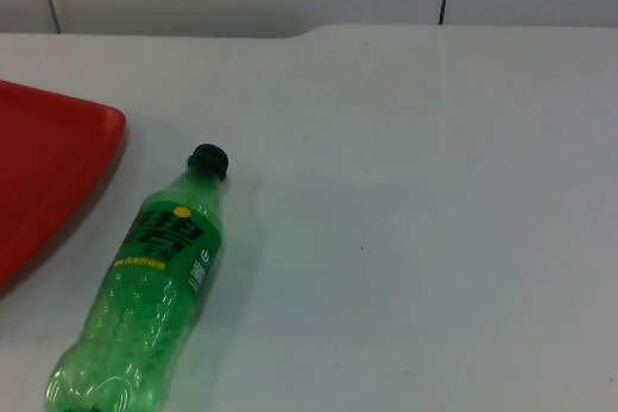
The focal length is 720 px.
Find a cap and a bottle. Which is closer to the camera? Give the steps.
Cap: pixel (208, 158), depth ≈ 54.4 cm
Bottle: pixel (107, 384), depth ≈ 40.5 cm
Comparison: 40.5 < 54.4
Closer to the camera: bottle
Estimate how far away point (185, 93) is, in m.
0.667
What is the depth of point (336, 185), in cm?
57.6
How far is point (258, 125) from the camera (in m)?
0.631
